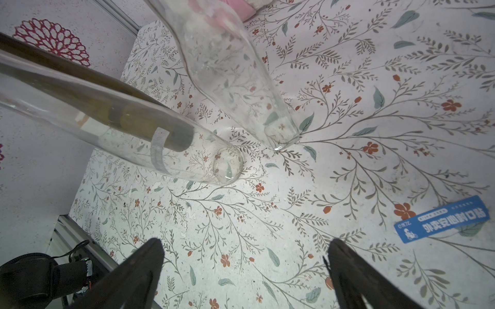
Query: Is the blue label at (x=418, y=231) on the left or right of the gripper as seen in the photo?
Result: Right
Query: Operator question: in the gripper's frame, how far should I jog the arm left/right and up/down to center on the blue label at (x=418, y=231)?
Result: 18.9 cm right, then 7.0 cm down
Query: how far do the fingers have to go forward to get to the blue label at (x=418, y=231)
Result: 7.2 cm
